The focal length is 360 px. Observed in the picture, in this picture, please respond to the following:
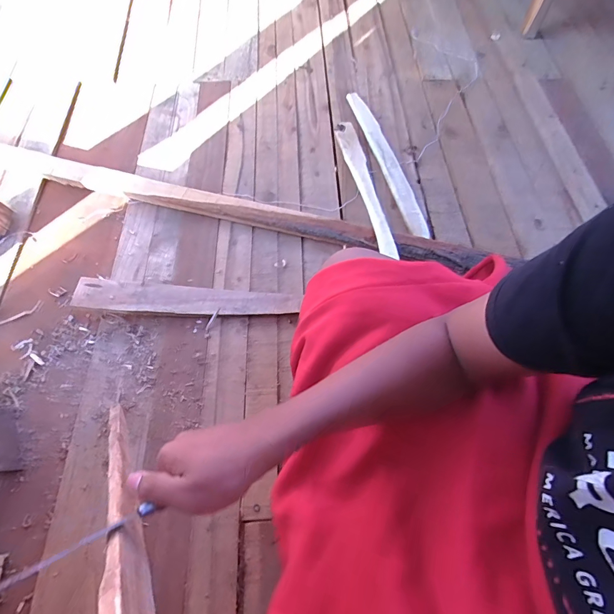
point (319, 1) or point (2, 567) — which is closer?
point (2, 567)

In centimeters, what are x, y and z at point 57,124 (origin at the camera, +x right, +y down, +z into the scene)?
(-61.7, -45.1, 87.9)

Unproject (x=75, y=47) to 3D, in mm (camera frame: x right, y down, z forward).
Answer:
(-656, -738, 1009)

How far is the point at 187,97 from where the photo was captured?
0.951 meters

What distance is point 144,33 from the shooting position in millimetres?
1091

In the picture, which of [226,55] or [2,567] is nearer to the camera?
[2,567]

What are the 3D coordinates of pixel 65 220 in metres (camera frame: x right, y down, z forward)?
(-0.516, -0.185, 0.759)

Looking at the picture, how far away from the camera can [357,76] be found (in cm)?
99.3

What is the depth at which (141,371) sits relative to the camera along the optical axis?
0.611 m

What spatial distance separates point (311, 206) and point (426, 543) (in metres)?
0.632

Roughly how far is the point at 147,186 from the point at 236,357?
1.447ft

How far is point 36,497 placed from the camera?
53.0cm

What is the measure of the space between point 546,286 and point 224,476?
29.9cm

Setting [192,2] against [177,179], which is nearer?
[177,179]

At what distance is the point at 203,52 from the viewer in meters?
1.012

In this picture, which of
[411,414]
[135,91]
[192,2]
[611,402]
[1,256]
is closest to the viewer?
[611,402]

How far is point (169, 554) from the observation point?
1.575 feet

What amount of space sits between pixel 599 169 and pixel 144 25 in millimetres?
1343

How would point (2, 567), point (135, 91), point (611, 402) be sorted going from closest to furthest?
point (611, 402), point (2, 567), point (135, 91)

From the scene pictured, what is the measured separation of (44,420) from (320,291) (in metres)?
0.494

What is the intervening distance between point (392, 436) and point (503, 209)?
2.048 feet

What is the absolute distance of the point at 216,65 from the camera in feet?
3.297

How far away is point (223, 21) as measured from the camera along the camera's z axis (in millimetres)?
1091
